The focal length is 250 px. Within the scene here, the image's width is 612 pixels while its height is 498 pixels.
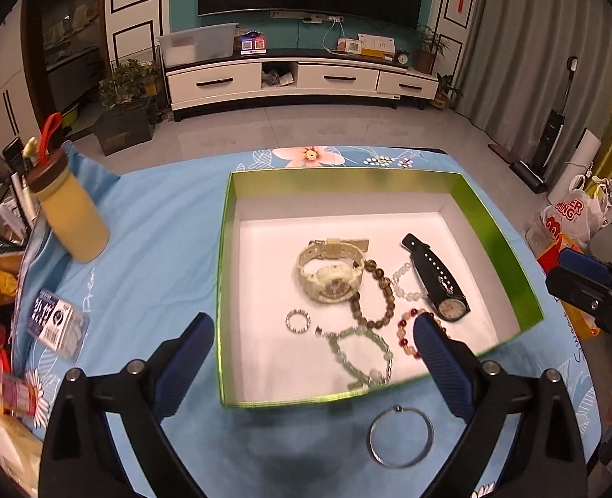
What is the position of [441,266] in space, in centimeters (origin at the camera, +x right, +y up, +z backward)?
(14.6, -2.0, -24.6)

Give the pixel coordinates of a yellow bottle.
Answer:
[71, 225]

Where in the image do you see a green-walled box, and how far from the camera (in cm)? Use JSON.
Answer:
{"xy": [225, 245], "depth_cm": 18.9}

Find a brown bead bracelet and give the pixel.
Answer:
(375,297)

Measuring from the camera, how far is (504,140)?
1592 millimetres

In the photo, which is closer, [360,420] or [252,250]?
[360,420]

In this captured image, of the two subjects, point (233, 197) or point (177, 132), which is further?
point (177, 132)

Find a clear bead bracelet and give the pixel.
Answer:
[404,281]

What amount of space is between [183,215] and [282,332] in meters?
0.194

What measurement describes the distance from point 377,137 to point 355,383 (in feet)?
4.928

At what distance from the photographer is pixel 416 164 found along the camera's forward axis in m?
0.415

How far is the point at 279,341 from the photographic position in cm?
21.2

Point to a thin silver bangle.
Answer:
(401, 436)

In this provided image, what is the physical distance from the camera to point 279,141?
1.280 m

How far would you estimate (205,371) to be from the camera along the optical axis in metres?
0.188

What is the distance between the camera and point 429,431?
0.161 meters

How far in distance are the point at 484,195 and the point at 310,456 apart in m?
0.479

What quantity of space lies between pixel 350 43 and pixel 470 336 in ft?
6.671

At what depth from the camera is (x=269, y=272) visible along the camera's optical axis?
0.252 meters

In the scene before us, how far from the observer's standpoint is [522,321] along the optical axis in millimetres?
178

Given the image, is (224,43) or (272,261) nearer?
(272,261)

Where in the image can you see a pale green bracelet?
(365, 357)

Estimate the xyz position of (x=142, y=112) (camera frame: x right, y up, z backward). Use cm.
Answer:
(-97.9, 80.1, -111.5)
